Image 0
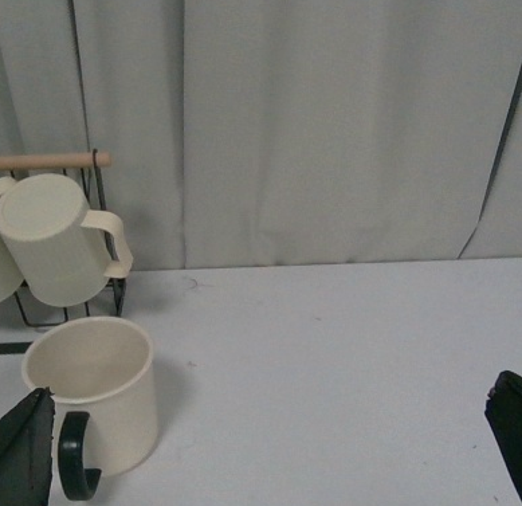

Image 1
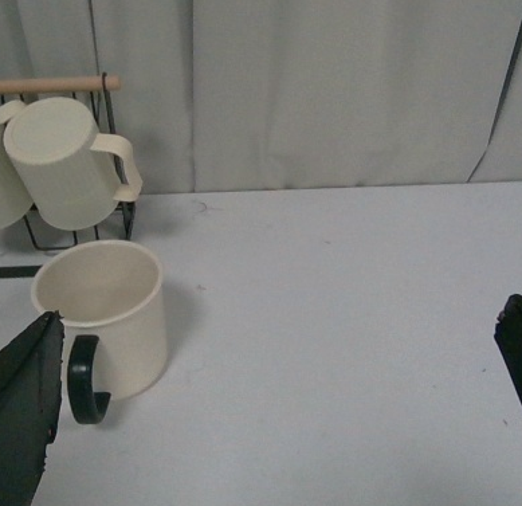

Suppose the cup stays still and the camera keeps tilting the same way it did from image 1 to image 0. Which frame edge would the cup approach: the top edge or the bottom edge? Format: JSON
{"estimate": "the bottom edge"}
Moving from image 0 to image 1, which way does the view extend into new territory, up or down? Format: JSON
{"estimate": "down"}
